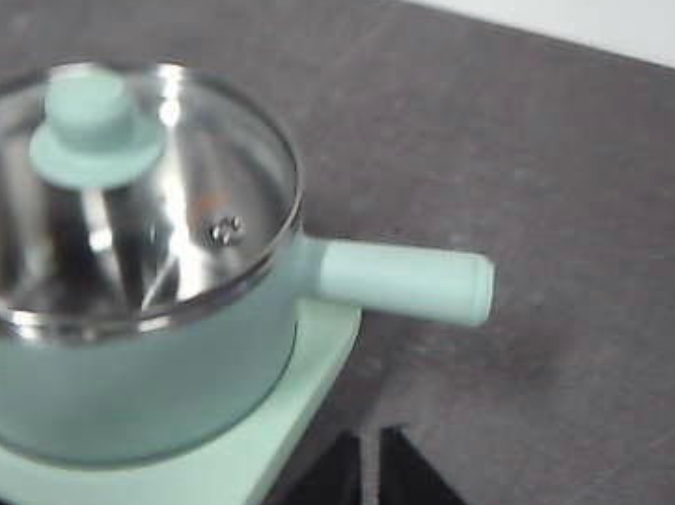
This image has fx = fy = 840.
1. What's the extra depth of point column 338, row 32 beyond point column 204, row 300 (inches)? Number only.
16.2
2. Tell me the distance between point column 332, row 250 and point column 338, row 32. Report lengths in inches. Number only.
16.0
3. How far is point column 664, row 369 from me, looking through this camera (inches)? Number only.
18.4
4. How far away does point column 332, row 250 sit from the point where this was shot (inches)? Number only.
13.9
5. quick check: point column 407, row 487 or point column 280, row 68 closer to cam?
point column 407, row 487
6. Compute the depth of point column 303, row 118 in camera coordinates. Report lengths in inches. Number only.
24.5
